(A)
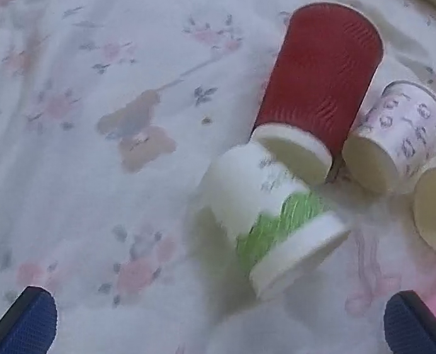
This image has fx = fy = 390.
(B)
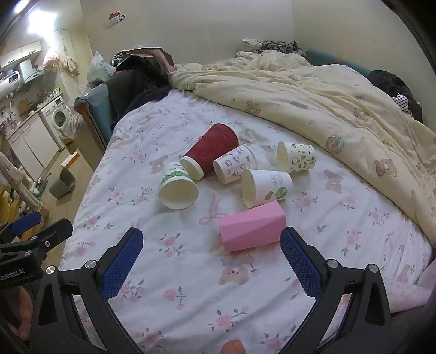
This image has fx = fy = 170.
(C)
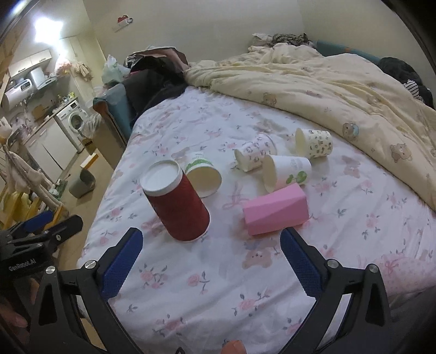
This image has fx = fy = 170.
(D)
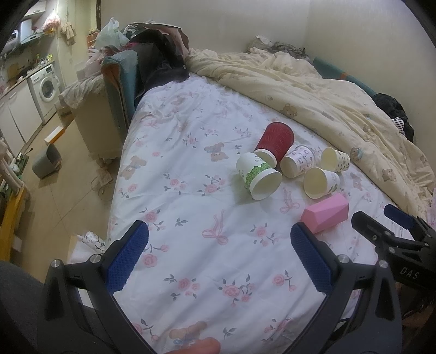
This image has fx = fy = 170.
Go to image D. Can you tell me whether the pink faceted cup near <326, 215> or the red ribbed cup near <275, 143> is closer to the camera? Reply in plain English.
Should be the pink faceted cup.

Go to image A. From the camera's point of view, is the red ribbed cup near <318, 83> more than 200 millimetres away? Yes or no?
yes

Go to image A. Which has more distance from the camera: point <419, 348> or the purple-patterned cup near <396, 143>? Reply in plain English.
The purple-patterned cup near <396, 143> sits farther back.

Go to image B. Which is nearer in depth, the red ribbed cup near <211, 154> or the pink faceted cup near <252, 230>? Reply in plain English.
the pink faceted cup

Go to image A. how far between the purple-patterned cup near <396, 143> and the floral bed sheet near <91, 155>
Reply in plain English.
Approximately 221 millimetres.

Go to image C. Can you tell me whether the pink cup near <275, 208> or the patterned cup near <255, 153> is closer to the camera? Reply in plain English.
The pink cup is nearer.

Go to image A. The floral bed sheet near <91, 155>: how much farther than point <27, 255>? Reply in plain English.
Just about 38 millimetres.

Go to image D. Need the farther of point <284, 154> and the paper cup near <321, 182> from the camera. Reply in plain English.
Point <284, 154> is further away.

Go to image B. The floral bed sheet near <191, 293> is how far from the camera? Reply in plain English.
The floral bed sheet near <191, 293> sits about 206 millimetres away.

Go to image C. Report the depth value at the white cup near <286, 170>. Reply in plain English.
The white cup near <286, 170> sits about 264 millimetres away.

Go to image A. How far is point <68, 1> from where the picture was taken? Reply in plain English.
Roughly 333 millimetres from the viewpoint.

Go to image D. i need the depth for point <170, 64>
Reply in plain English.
The camera is 895 millimetres from point <170, 64>.

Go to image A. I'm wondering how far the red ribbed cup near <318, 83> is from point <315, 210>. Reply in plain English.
97 millimetres or so.

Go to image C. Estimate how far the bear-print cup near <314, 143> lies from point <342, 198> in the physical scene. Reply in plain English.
Somewhere around 119 millimetres.

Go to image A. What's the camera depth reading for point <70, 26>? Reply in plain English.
Point <70, 26> sits about 322 millimetres away.

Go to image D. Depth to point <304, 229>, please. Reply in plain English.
The depth is 94 millimetres.

